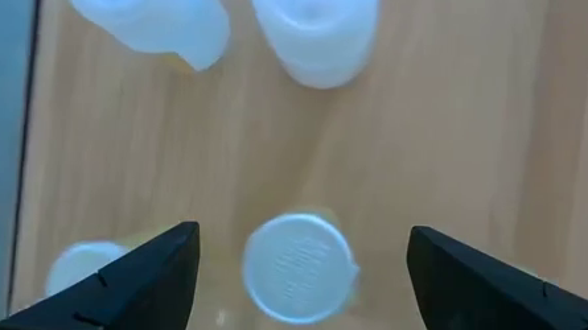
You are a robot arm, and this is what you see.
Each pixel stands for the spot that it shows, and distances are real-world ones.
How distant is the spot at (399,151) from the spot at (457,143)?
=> About 21 millimetres.
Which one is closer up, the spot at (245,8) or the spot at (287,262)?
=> The spot at (287,262) sits closer.
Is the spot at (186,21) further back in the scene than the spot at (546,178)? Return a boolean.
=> false
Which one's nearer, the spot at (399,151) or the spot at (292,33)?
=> The spot at (292,33) is the nearer one.
